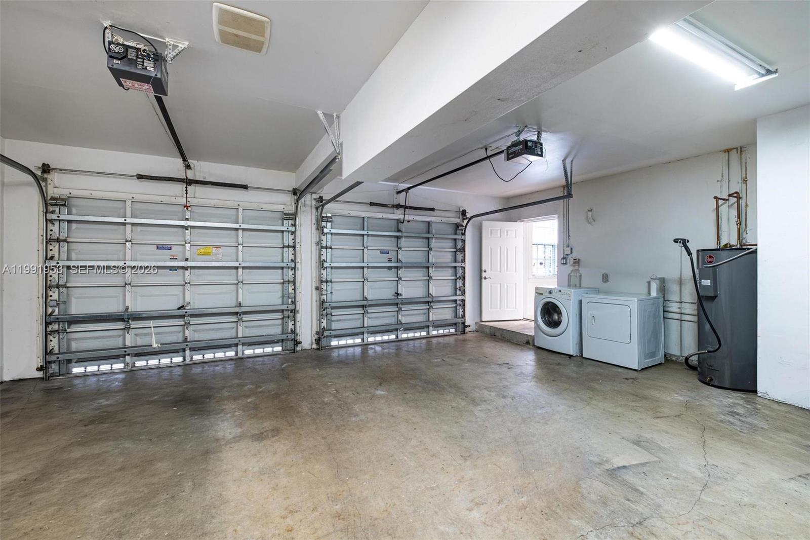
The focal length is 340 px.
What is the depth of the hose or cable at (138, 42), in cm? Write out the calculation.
Edges: (103, 44), (158, 48)
True size: about 33.3 cm
Size in pixels = sqrt((158 - 103)^2 + (48 - 44)^2) = 55 px
Depth = focal length * true size / size in pixels = 340 * 33.3 / 55 = 205.9 cm
